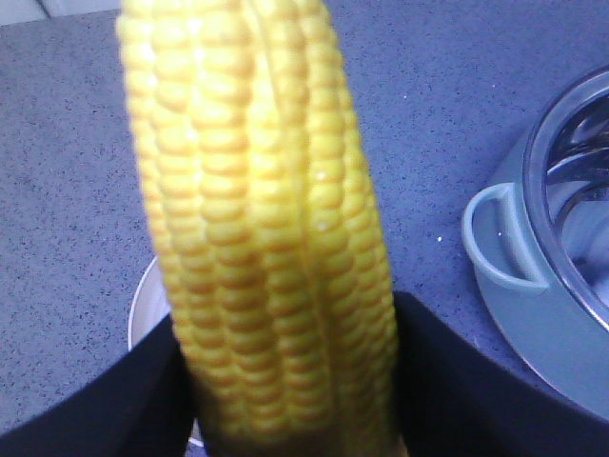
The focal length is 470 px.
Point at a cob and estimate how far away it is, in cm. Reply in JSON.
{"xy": [266, 220], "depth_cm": 7.9}
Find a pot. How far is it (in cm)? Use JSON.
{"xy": [557, 296], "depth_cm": 28.5}
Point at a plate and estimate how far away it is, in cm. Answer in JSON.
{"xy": [144, 305], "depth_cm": 39.8}
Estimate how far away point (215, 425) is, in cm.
9.4
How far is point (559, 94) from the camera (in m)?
0.315
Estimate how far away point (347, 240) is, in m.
0.086
